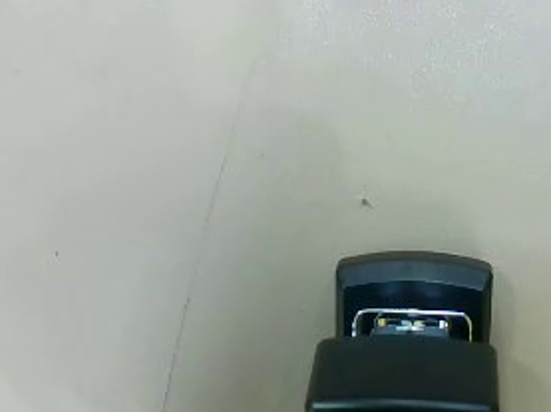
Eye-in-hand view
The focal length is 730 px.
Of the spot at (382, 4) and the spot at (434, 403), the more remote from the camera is the spot at (382, 4).
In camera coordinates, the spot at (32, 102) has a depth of 17.8 cm.
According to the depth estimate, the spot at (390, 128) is 14.5 cm from the camera.
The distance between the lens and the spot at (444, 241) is 14.3 cm.
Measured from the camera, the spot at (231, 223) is 16.0 cm away.
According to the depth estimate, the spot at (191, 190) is 16.3 cm from the camera.
